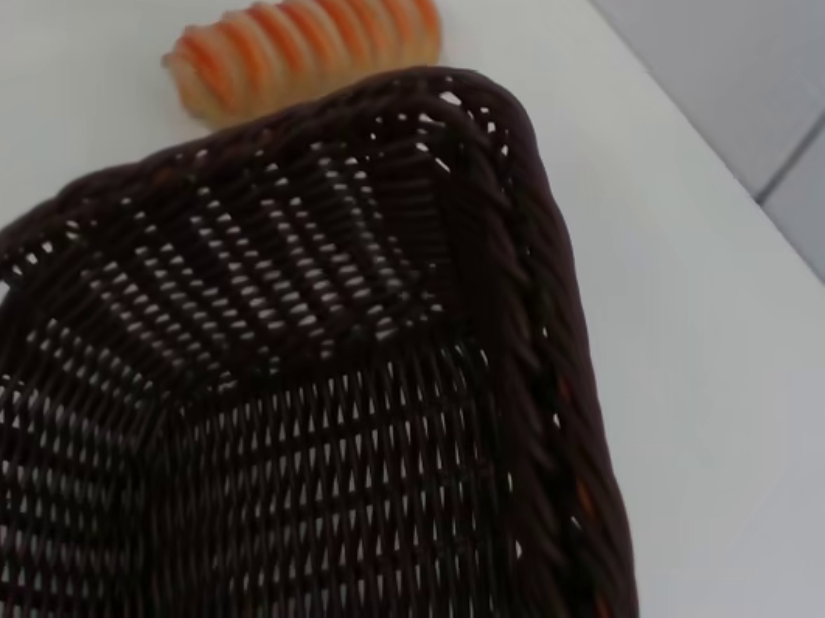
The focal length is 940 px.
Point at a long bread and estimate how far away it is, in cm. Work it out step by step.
Location: (305, 41)
Edges: (175, 85), (435, 7)
Apparent span = √((435 − 175)² + (85 − 7)²) = 271 px
Actual span ≈ 14.3 cm
Distance = focal length × actual span / apparent span = 940 × 14.3 / 271 = 49.6 cm
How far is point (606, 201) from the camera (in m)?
0.490
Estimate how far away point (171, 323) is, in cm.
38.8
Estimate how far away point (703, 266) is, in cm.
47.3
